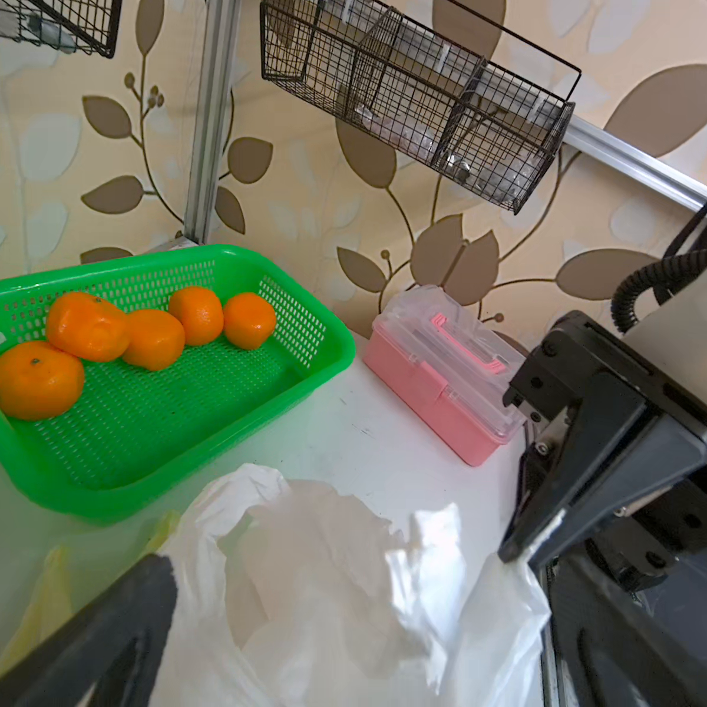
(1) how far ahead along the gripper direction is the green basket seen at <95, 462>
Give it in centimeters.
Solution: 24
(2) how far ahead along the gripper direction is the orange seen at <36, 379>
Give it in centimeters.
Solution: 26
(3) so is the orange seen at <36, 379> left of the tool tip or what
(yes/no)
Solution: Yes
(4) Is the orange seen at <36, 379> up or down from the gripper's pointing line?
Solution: down
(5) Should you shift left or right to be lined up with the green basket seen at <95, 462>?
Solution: left
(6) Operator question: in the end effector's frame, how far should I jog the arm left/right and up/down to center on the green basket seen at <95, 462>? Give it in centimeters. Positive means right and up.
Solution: (-27, -18)
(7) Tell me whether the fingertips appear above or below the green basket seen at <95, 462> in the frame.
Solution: Below
